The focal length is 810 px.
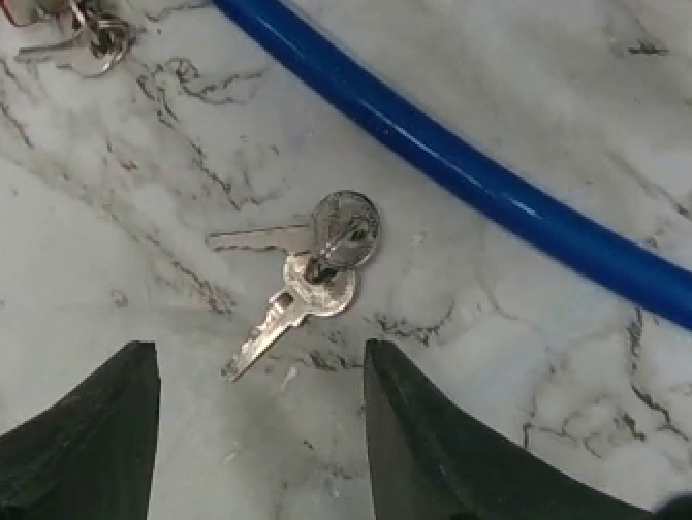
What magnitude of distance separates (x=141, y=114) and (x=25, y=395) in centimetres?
8.3

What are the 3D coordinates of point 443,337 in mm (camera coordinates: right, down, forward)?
(23, 18, 194)

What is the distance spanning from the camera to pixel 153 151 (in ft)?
0.702

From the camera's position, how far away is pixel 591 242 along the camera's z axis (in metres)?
0.185

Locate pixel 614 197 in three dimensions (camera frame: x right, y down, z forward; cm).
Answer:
(6.0, -1.4, 18.8)

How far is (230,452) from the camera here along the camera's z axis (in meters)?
0.204

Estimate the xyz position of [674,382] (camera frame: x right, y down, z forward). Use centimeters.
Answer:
(7.2, 2.7, 18.2)

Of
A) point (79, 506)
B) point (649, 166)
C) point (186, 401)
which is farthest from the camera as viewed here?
point (186, 401)

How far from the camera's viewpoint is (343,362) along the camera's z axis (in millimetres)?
199

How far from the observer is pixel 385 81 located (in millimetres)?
201

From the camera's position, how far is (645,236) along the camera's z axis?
7.31 inches

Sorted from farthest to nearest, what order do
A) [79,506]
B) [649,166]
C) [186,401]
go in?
[186,401]
[649,166]
[79,506]

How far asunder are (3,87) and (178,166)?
0.200ft

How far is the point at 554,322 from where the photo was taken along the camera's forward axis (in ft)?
0.619

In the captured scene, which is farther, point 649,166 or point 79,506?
point 649,166

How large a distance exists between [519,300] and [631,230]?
29mm

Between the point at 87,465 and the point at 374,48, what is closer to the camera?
the point at 87,465

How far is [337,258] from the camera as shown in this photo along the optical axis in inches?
7.90

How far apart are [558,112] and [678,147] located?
0.089 ft

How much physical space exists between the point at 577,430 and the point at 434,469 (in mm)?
109

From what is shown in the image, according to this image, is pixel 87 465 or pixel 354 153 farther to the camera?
pixel 354 153

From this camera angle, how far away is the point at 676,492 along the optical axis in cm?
18.1

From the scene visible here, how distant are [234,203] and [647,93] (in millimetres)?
102
